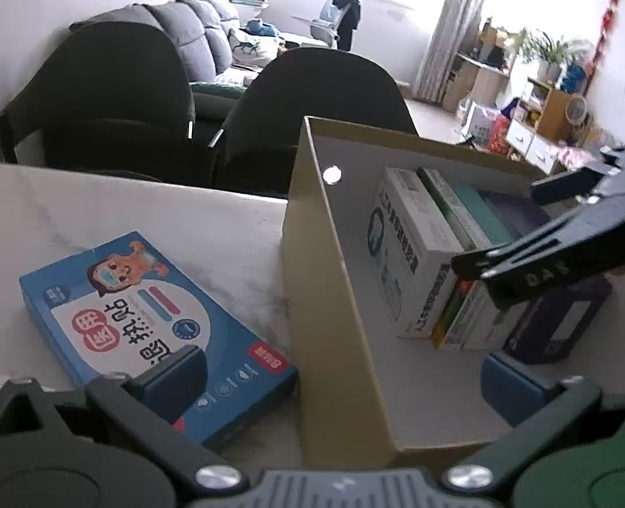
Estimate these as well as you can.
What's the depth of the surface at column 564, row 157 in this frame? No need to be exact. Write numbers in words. two hundred fifty-five centimetres
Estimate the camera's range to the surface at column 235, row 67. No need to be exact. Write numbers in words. two hundred sixty-three centimetres
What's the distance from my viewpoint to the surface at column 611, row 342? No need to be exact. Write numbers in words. twenty-eight centimetres
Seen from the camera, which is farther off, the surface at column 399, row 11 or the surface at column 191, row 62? the surface at column 399, row 11
